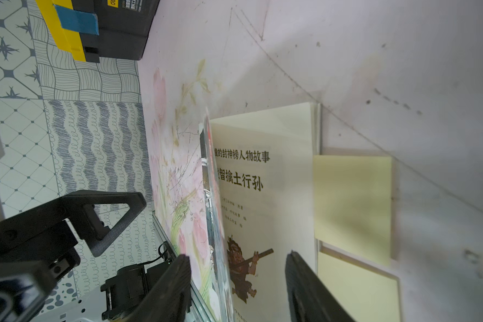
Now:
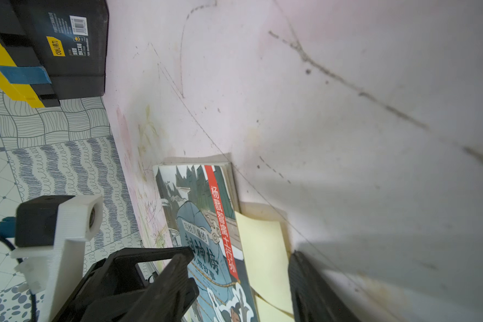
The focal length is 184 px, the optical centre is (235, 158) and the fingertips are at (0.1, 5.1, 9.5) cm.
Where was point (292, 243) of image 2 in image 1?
[400, 187]
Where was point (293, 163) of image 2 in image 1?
[433, 88]
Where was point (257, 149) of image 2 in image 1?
[372, 81]
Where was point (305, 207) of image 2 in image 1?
[438, 140]
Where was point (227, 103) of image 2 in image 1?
[335, 33]
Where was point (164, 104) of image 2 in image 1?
[229, 54]
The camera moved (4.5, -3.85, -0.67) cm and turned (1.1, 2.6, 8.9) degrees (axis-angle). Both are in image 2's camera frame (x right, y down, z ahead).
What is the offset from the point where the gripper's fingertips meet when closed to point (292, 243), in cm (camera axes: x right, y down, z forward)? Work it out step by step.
Same point in image 1: (400, 187)
Lens distortion: small
With the camera's turn undone = (400, 187) rotated by (-1.1, -2.6, -8.9) degrees = (388, 165)
Shift in x = 388 - 292 = 96 px
Pixels from centre = 388 - 235 = 153 px
Depth = (focal length * move right - pixels from centre * move ahead) / shift = (184 * 4.5 - 153 * (-0.67)) / 96 = (828 - (-102.51)) / 96 = 930.51 / 96 = 9.7 cm
Right of the camera ~ 3.0 cm
Down from the camera ~ 4.2 cm
Offset = (right, down, depth) - fingertips = (3.0, 4.2, 9.7) - (0.1, 5.1, 9.5) = (2.9, -0.9, 0.2) cm
Between the fingers? maybe
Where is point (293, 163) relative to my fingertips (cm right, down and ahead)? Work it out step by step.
Same point in image 1: (433, 88)
Lens distortion: small
With the camera's turn undone = (433, 88) rotated by (-1.1, -2.6, -8.9) degrees = (402, 67)
Shift in x = 402 - 293 = 109 px
Pixels from centre = 402 - 235 = 167 px
Depth = (focal length * move right - pixels from centre * move ahead) / shift = (184 * 4.5 - 167 * (-0.67)) / 109 = (828 - (-111.89)) / 109 = 939.89 / 109 = 8.6 cm
Right of the camera = (x - centre x) * depth / focal length = (293 - 235) * 8.6 / 184 = 2.7 cm
Down from the camera = (y - centre y) * depth / focal length = (163 - 158) * 8.6 / 184 = 0.2 cm
Offset = (right, down, depth) - fingertips = (2.7, 0.2, 8.6) - (0.1, 5.1, 9.5) = (2.6, -4.9, -0.9) cm
Between the fingers? no
